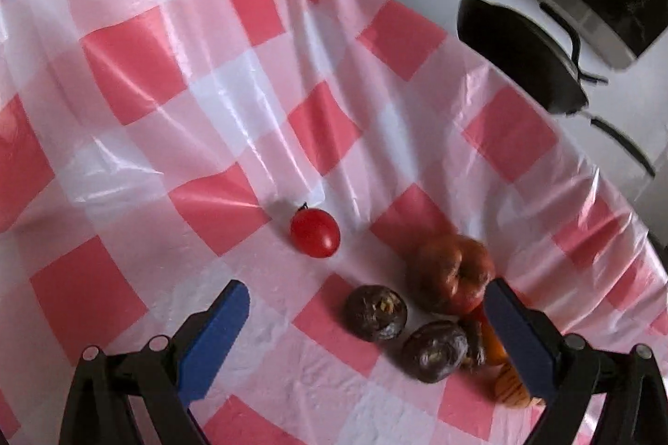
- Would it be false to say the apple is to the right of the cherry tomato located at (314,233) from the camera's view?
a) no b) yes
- a) no
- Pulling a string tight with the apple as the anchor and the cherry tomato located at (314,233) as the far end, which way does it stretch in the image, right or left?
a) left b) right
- a) left
